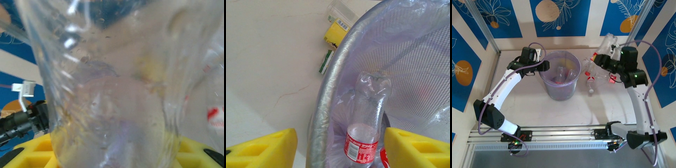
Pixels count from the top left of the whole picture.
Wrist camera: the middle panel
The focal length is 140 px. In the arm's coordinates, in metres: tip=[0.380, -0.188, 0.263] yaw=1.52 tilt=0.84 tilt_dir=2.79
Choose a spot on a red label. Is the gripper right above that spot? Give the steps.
Red label: at (362, 149)
Spot straight below the gripper: (306, 133)
Error right in the image ≈ 0.088 m
Error up in the image ≈ -0.028 m
Image right, in the arm's axes = (cos(yaw), sin(yaw)) = (cos(1.52), sin(1.52)) = (0.051, 0.999)
Image up, in the arm's axes = (-sin(yaw), cos(yaw)) = (-0.999, 0.051)
Move = error right × image right + error up × image up = 0.088 × (0.051, 0.999) + (-0.028) × (-0.999, 0.051) = (0.032, 0.086) m
Target = tip + move = (0.380, -0.188) + (0.032, 0.086) = (0.412, -0.102) m
Distance to move = √(0.032² + 0.086²) = 0.092 m
Lined up (within 0.02 m)? 0.092 ≥ 0.02, so no
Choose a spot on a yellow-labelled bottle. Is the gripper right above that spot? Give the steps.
Yellow-labelled bottle: at (336, 33)
Spot straight below the gripper: (306, 133)
Error right in the image ≈ 0.048 m
Error up in the image ≈ 0.227 m
Image right, in the arm's axes = (cos(yaw), sin(yaw)) = (cos(1.52), sin(1.52)) = (0.051, 0.999)
Image up, in the arm's axes = (-sin(yaw), cos(yaw)) = (-0.999, 0.051)
Move = error right × image right + error up × image up = 0.048 × (0.051, 0.999) + 0.227 × (-0.999, 0.051) = (-0.224, 0.060) m
Target = tip + move = (0.380, -0.188) + (-0.224, 0.060) = (0.156, -0.128) m
Distance to move = √((-0.224)² + 0.060²) = 0.232 m
Lined up (within 0.02 m)? 0.232 ≥ 0.02, so no
